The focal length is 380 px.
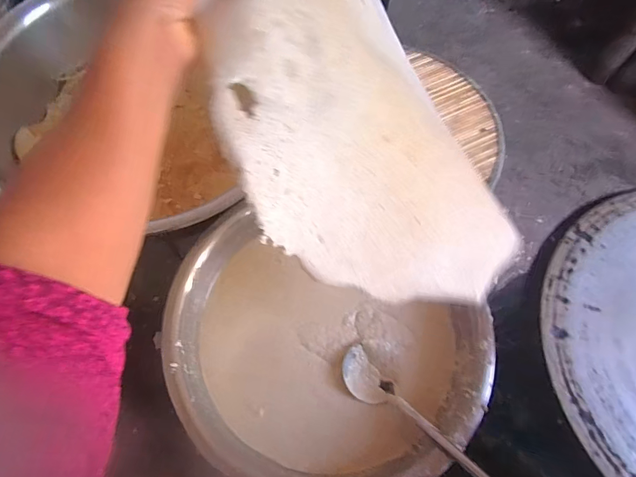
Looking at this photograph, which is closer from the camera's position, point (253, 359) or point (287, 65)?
point (287, 65)

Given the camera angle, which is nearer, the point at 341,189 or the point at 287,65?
the point at 287,65

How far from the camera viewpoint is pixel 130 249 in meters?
0.27

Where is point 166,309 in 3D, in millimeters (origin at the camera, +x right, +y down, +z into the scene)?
(-259, 121, 628)

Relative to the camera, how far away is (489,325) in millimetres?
664

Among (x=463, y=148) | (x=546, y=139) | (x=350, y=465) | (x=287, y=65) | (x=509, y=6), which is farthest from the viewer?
(x=509, y=6)

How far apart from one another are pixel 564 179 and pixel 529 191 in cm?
18.2

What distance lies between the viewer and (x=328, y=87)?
1.163 feet

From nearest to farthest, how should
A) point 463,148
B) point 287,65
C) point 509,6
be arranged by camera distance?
point 287,65
point 463,148
point 509,6

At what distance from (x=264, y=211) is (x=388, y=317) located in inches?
19.41

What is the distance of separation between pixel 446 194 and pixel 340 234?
0.16 meters

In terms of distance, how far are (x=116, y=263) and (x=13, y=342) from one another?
0.09 metres

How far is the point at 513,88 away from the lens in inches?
72.85

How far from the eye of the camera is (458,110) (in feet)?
3.47

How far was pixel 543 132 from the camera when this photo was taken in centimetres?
173.2

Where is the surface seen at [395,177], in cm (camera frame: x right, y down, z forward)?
(8.0, -6.3, 39.7)

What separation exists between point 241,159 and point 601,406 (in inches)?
25.74

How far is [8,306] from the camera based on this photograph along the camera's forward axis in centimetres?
18.2

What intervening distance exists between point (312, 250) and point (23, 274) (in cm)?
21.4

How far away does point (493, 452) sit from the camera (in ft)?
3.20

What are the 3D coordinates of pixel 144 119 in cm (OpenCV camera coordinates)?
(-12.1, -8.2, 26.7)

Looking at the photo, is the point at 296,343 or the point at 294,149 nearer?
the point at 294,149

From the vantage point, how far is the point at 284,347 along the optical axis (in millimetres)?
703
